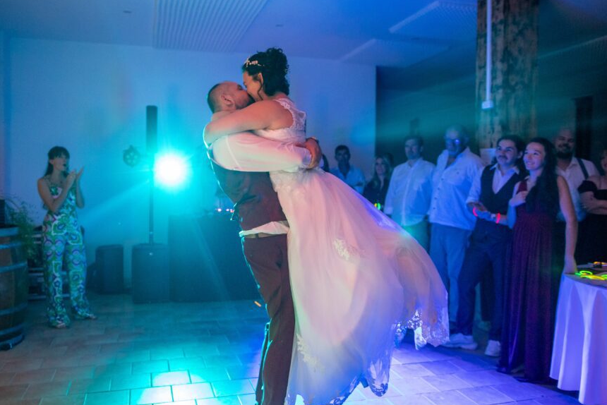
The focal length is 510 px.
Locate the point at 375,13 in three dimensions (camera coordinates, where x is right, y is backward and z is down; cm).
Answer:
(77, -547, -202)

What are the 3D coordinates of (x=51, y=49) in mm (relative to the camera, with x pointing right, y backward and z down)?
(-3247, -6514, -1972)

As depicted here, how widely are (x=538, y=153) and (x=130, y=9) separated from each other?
4.22 meters

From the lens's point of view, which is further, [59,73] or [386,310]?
[59,73]

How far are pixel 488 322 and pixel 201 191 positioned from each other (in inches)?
157

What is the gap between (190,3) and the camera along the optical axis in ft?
16.5

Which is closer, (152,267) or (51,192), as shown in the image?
(51,192)

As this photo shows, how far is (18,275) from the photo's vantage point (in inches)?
153

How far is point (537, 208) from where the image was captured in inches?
130

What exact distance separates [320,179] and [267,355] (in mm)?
758

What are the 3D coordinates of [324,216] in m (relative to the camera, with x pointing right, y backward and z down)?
(0.08, -2.06, 0.06)

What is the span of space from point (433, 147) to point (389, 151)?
4.28 ft

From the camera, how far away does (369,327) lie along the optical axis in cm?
200

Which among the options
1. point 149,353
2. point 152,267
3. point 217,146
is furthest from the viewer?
point 152,267

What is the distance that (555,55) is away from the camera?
7760 millimetres

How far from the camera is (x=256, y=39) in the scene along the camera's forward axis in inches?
254

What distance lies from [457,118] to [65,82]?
8.99 meters

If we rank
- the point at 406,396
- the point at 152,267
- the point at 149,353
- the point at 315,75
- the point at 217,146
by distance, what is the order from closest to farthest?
the point at 217,146
the point at 406,396
the point at 149,353
the point at 152,267
the point at 315,75

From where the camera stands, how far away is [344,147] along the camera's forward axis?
7.26m

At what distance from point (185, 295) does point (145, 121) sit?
8.35 feet

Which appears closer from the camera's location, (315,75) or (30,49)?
(30,49)

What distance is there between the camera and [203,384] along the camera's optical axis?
127 inches

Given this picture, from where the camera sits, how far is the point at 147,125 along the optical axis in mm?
6123
